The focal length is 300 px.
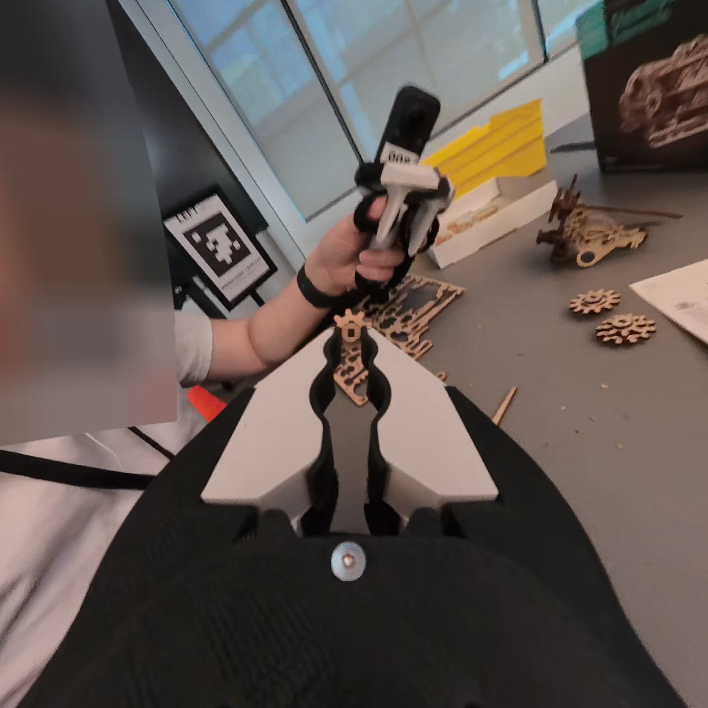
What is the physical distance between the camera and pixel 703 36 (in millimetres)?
235

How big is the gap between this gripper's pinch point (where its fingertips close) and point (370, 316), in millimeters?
254

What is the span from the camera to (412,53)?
2267 millimetres

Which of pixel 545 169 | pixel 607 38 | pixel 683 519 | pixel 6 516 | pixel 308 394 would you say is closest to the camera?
pixel 308 394

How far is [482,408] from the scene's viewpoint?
0.21 metres

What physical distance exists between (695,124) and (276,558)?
1.512ft

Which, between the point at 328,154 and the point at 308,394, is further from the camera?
the point at 328,154

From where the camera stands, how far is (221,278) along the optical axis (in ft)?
2.98

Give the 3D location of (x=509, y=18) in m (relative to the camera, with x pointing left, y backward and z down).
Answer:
(-1.134, -2.163, -2.445)

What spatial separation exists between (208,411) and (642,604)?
924 millimetres

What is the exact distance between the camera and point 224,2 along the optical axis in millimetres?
2134

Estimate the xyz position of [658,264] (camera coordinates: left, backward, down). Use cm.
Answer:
(-23.4, -22.9, -6.9)

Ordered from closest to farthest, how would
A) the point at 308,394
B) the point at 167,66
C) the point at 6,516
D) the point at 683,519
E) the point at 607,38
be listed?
the point at 308,394
the point at 683,519
the point at 6,516
the point at 607,38
the point at 167,66

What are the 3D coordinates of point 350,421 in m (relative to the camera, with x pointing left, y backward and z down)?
(0.004, -0.282, 0.064)

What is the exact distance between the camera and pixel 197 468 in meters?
0.07

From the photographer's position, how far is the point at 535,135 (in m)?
0.49

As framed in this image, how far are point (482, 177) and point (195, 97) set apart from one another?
288.1 cm

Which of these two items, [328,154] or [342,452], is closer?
[342,452]

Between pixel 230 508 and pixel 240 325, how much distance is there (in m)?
0.46

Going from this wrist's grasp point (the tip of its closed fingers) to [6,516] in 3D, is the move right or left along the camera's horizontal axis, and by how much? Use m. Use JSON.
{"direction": "left", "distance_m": 0.244}

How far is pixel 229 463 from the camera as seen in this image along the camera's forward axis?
0.233ft

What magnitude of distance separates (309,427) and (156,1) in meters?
3.48

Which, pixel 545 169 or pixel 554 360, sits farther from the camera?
pixel 545 169

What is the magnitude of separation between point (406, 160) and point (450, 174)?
0.26 m

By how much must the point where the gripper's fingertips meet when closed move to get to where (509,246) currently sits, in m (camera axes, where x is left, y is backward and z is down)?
(-0.200, -0.225, -0.124)

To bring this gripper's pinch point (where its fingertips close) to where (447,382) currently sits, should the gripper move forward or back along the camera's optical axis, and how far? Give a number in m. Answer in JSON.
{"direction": "forward", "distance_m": 0.100}

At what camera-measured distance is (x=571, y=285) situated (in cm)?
26.4
